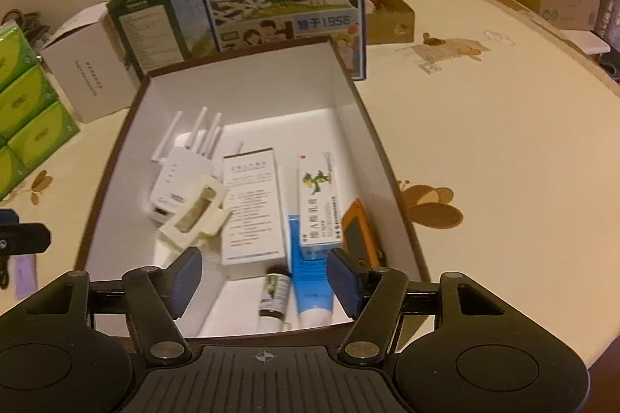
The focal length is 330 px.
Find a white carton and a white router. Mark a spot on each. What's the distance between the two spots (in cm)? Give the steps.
White carton: pixel (251, 207), depth ≈ 32.8 cm
White router: pixel (176, 178), depth ≈ 36.0 cm
Difference in the image plane ≈ 8.9 cm
Depth difference = 36.0 - 32.8 = 3.2 cm
Total distance = √(difference in the image plane² + depth difference²) = √(8.9² + 3.2²) = 9.5 cm
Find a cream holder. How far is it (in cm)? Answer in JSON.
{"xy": [196, 211], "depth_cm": 32.2}
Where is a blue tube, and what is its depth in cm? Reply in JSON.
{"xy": [309, 285], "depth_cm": 28.2}
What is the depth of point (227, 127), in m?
0.48
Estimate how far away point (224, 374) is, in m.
0.05
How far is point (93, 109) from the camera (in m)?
0.57
